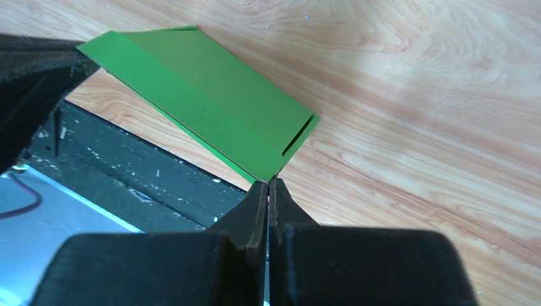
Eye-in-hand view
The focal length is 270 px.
**Question:** If I'm looking through this camera, how far away is the bright green thin cardboard box at (243, 118)?
**Answer:** 15.7 centimeters

**Question:** Is the gripper's aim off the bright green thin cardboard box at (243, 118) by no more than 3.6 centimeters? True or false?
**Answer:** true

